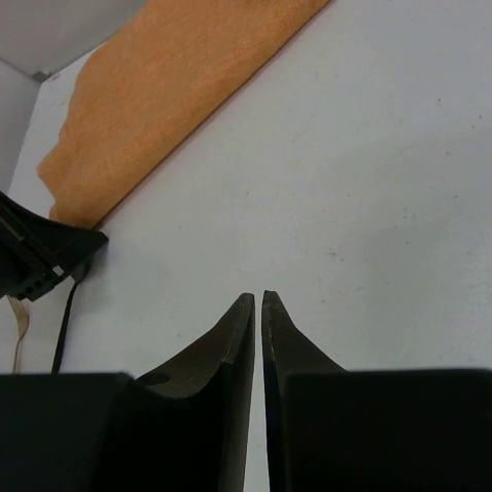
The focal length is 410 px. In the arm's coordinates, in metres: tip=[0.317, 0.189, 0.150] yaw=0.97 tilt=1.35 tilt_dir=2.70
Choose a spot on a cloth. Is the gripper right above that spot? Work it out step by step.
Cloth: at (150, 86)
Going straight down, the gripper lands at: (385, 350)
Offset right in the image ≈ -0.226 m
Offset up in the image ≈ 0.319 m
Image right, in the arm's axes = (cos(yaw), sin(yaw)) = (cos(0.97), sin(0.97)) = (0.565, 0.825)
Image up, in the arm's axes = (-sin(yaw), cos(yaw)) = (-0.825, 0.565)
Move = offset right × image right + offset up × image up = -0.226 × (0.565, 0.825) + 0.319 × (-0.825, 0.565) = (-0.391, -0.006) m
New position = tip + move = (0.317, 0.189) + (-0.391, -0.006) = (-0.074, 0.183) m
Distance to move = √((-0.391)² + (-0.006)²) = 0.391 m
Lined up (within 0.02 m)? 0.391 ≥ 0.02, so no
